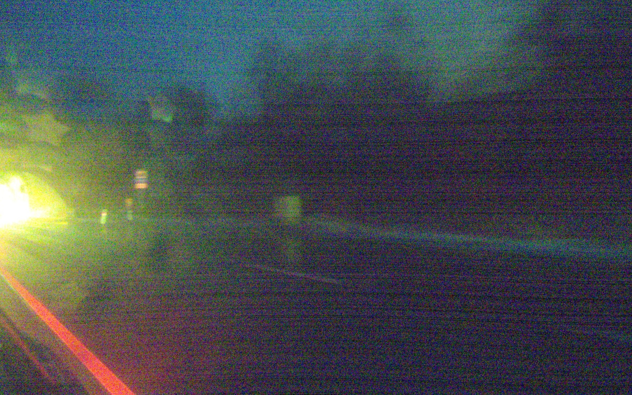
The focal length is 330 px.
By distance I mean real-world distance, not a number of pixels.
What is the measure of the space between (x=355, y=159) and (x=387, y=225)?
749cm

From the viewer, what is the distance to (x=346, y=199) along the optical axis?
16910mm

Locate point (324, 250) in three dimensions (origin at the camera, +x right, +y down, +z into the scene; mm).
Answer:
(692, 2718, 16917)

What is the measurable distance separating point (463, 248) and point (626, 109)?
666 cm

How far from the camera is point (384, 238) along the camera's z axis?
12.8 meters

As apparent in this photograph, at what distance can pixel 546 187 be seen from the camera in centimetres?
1168

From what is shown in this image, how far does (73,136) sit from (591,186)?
41.4m

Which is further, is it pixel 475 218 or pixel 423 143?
pixel 423 143

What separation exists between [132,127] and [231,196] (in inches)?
577

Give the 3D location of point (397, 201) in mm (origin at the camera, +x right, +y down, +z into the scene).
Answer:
(3834, 229, 14643)

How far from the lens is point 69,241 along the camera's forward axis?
1330 centimetres

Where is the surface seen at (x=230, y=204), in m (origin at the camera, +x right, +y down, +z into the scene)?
(-5.78, 0.60, 23.49)

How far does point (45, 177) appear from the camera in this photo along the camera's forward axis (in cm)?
3224

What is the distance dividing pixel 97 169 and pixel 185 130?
102 ft

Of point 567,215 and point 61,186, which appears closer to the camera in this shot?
point 567,215

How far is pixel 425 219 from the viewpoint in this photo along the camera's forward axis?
1316 centimetres

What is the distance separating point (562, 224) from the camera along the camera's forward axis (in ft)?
33.1

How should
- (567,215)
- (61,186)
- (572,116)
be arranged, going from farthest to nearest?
(61,186) → (572,116) → (567,215)

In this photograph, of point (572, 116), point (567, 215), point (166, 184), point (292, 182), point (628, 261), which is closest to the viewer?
point (628, 261)

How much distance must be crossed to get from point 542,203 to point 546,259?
432 centimetres

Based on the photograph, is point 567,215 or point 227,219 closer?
point 567,215

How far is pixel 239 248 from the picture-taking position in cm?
2328

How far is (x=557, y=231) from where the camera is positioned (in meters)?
9.98
